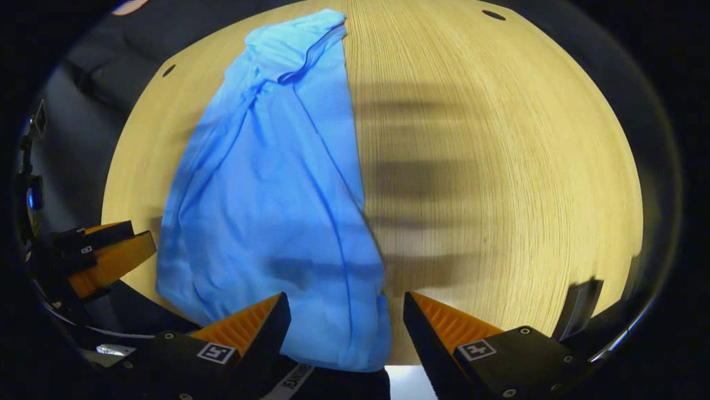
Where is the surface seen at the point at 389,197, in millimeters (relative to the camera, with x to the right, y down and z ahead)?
(28, -2, 176)

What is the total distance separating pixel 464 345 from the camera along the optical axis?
0.220 ft

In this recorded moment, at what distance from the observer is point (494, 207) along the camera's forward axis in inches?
6.20

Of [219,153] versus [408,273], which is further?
[219,153]

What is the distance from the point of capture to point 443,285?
0.153 metres

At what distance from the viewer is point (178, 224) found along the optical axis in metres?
0.183

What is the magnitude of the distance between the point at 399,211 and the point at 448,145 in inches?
3.06

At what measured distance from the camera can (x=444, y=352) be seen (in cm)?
7.0

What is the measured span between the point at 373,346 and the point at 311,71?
12.31 inches

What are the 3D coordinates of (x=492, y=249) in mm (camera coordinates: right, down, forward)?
(111, 44, 151)

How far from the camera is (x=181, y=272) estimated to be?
0.176 meters

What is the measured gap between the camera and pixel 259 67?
0.203 m

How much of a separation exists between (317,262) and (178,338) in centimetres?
12.1

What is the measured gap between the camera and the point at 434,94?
0.190m

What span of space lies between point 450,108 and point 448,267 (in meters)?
0.161

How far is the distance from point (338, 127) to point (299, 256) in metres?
0.130

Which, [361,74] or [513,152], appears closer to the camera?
[513,152]

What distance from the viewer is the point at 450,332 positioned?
0.278 feet

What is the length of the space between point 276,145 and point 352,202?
0.095 m

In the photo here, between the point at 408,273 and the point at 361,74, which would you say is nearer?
the point at 408,273

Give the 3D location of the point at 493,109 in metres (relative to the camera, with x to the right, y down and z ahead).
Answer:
(0.141, -0.103, 0.176)
